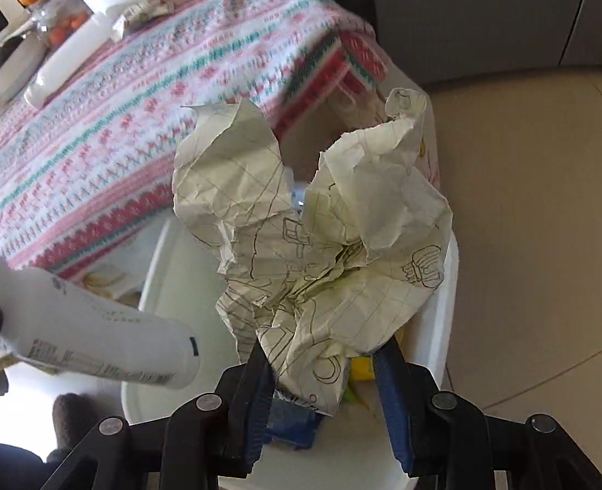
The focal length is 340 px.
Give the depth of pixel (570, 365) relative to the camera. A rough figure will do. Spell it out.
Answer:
Thirty-five centimetres.
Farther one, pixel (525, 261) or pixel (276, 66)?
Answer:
Pixel (525, 261).
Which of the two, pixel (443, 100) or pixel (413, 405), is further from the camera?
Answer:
Pixel (443, 100).
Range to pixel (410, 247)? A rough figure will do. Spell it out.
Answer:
Ten centimetres.
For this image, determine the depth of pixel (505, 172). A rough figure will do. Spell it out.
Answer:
Forty-seven centimetres.
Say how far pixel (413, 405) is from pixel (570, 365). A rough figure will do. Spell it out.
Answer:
Forty-seven centimetres.
